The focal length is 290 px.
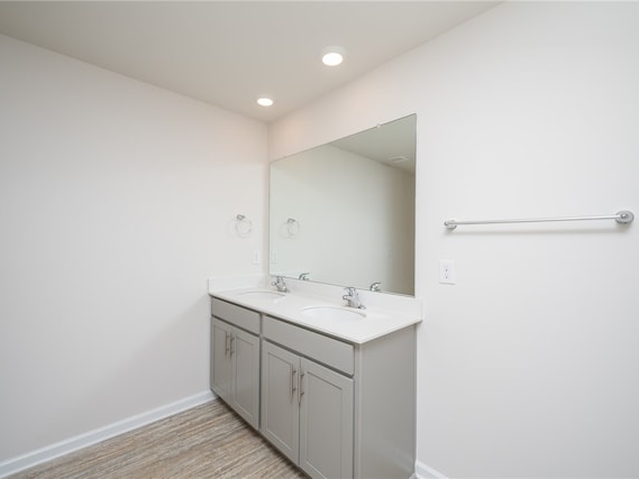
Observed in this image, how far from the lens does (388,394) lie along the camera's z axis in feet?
4.82

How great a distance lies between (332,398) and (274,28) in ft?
6.36

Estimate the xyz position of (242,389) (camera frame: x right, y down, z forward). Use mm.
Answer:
(-543, 1051, 2011)

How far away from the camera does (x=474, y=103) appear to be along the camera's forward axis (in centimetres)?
149

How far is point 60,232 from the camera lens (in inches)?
68.9

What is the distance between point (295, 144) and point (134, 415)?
240cm

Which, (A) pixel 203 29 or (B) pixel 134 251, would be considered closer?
(A) pixel 203 29

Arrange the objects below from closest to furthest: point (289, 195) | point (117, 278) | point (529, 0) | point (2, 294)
1. point (529, 0)
2. point (2, 294)
3. point (117, 278)
4. point (289, 195)

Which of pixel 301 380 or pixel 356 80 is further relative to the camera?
pixel 356 80

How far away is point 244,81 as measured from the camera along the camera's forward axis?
2065 mm

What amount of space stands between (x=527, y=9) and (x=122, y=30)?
2027 mm

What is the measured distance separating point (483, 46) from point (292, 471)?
250cm

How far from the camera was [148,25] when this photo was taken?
151 cm

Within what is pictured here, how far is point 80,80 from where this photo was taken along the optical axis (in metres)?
1.82

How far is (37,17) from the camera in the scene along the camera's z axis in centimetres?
146

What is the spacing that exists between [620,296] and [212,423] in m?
2.41

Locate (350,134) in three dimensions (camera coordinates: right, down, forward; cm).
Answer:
(22, -75, 207)

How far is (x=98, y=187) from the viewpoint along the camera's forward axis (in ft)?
6.18

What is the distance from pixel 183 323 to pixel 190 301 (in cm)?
18

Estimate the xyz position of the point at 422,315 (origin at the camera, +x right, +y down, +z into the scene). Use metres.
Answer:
(0.58, 0.43, 1.66)

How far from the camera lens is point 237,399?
6.76ft

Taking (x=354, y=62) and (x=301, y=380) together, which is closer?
(x=301, y=380)

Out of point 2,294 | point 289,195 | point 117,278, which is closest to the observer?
point 2,294
